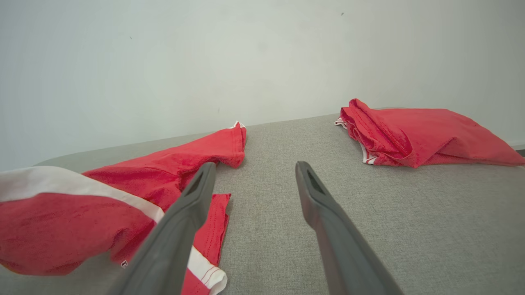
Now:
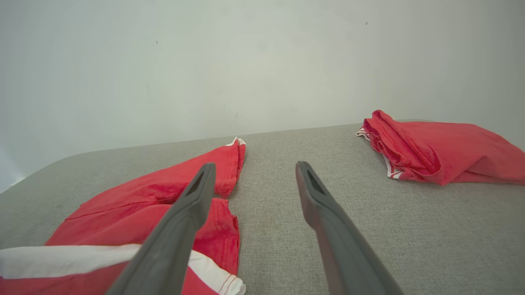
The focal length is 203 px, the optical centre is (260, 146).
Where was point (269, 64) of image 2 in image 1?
[248, 58]
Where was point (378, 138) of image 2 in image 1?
[354, 126]
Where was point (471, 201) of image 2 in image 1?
[442, 182]
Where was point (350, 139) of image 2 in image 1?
[329, 129]
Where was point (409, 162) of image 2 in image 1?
[383, 147]
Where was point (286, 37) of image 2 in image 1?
[263, 29]
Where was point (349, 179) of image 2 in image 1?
[327, 166]
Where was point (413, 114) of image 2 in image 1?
[391, 102]
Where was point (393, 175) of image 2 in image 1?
[368, 161]
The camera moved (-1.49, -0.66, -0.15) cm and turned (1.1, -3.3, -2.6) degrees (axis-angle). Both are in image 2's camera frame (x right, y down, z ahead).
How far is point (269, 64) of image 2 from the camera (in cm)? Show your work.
Match in image 1: (248, 58)
Lens distortion: small
With the camera's turn undone = (248, 58) rotated by (-1.1, 3.3, 2.6) degrees = (264, 63)
Shift in x = 264 - 269 = -5 px, too small to triangulate
Estimated depth: about 55.9 cm
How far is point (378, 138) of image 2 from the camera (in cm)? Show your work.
Match in image 1: (354, 126)
Lens distortion: small
With the camera's turn undone = (354, 126) rotated by (-1.1, 3.3, 2.6) degrees = (369, 134)
Shift in x = 369 - 378 = -9 px, too small to triangulate
Estimated depth: about 30.3 cm
